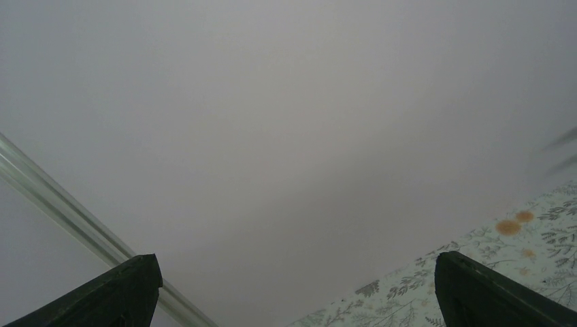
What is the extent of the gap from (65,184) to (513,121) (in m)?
0.777

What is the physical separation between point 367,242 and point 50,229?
1.866ft

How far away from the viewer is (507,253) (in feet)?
1.799

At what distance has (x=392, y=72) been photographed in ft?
1.515

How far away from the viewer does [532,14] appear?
447 millimetres

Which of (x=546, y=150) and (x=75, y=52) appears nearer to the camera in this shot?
(x=75, y=52)

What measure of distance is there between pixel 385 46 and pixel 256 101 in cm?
21.3

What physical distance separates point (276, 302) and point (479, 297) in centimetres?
64.1

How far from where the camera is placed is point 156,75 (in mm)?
426

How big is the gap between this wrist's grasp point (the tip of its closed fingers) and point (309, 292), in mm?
606

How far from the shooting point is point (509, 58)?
0.473 metres

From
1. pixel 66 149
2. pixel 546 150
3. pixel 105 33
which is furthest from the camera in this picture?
pixel 546 150

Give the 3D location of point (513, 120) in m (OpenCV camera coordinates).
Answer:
(0.401, -0.076, 0.522)

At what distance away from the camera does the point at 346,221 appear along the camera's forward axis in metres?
0.575

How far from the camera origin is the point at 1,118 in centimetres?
42.5

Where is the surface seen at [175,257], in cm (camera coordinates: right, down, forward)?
(-21.8, 18.0, 56.1)

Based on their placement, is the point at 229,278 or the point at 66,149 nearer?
the point at 66,149

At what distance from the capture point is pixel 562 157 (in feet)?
1.872

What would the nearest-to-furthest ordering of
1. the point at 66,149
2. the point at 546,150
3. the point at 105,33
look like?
the point at 105,33 < the point at 66,149 < the point at 546,150

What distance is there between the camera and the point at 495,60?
0.471 m

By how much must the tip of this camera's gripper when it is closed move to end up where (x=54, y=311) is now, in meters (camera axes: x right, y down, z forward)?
(-0.050, -0.004, -0.035)

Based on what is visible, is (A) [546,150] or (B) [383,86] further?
(A) [546,150]

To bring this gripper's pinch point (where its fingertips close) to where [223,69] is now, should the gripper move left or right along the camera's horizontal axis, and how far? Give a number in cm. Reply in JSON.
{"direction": "left", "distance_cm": 9.9}

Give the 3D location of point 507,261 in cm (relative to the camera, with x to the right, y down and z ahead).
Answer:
(40.1, 18.3, 53.7)

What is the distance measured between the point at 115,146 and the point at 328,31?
37.1cm

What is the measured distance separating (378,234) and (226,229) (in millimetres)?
304

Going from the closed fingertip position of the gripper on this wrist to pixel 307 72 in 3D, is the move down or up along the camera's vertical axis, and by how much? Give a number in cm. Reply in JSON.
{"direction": "up", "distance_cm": 17.1}
